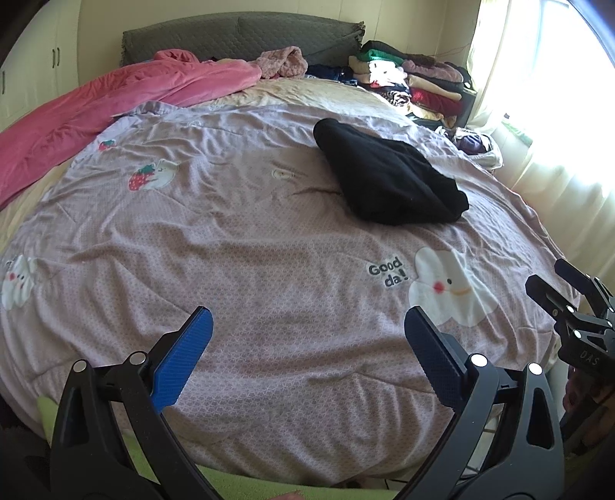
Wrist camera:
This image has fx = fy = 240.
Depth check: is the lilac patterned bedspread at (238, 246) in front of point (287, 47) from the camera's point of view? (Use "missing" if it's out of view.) Yes.
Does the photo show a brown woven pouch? No.
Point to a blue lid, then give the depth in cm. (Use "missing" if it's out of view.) missing
